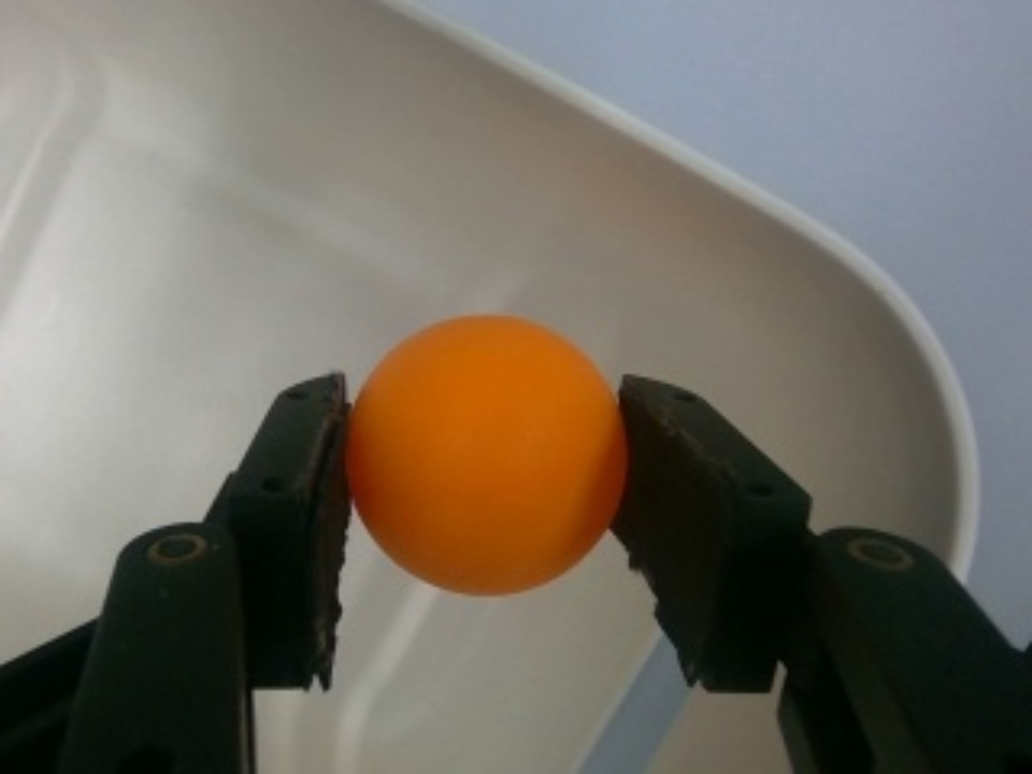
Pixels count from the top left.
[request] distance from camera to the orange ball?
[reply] Around 0.077 m.
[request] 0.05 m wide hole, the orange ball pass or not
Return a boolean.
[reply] true
